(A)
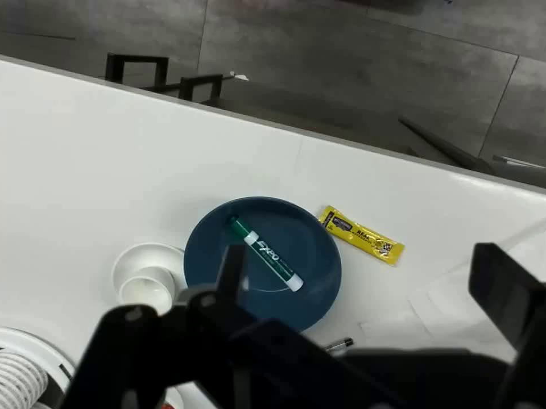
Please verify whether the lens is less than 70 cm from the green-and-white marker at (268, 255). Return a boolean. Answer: True
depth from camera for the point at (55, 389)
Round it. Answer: Roughly 61 cm.
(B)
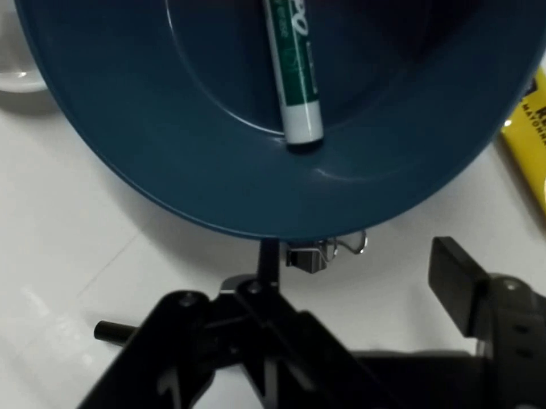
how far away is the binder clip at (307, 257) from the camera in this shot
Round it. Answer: Roughly 20 cm.
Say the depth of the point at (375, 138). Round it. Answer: Roughly 18 cm.
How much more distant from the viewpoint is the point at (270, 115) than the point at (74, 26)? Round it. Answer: Roughly 4 cm.
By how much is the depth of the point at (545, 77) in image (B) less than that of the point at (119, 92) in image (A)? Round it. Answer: 31 cm.
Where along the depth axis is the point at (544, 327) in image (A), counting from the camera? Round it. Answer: Roughly 9 cm.
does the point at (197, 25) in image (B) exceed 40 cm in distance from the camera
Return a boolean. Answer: False
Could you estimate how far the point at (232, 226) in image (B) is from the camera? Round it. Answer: Roughly 16 cm.
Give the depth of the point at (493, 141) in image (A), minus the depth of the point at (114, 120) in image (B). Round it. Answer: 116 cm.
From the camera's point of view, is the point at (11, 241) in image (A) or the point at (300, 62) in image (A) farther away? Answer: The point at (300, 62) in image (A).
